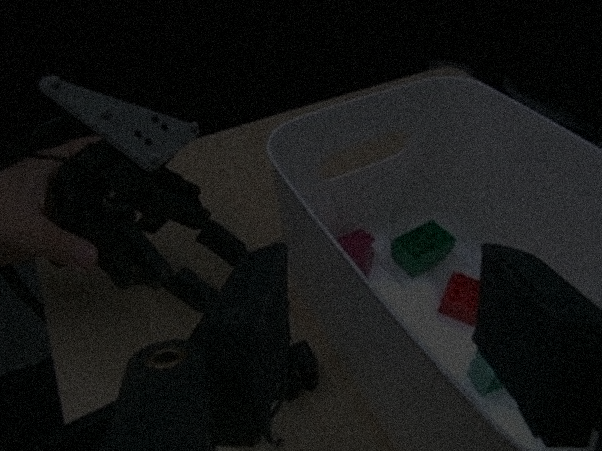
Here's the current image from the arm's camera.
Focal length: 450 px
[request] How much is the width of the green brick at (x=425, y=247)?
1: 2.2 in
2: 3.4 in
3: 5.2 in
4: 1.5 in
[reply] 4
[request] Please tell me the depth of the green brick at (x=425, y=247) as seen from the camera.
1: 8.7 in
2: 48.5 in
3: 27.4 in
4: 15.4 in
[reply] 4
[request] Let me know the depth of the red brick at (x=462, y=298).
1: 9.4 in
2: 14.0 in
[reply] 2
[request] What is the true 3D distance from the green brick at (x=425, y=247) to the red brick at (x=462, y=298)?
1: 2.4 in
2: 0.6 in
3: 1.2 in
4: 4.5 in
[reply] 1
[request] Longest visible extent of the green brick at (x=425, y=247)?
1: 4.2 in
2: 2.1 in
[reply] 2
